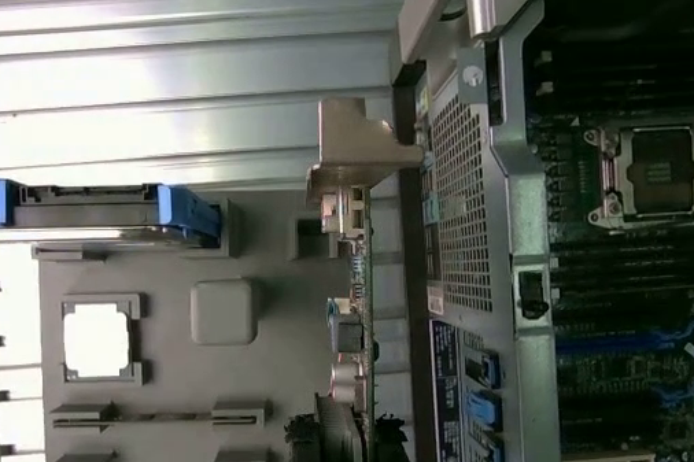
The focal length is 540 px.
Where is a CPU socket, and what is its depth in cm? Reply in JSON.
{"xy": [660, 163], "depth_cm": 36.3}
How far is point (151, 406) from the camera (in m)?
0.380
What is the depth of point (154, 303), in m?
0.379
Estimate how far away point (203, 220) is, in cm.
28.8
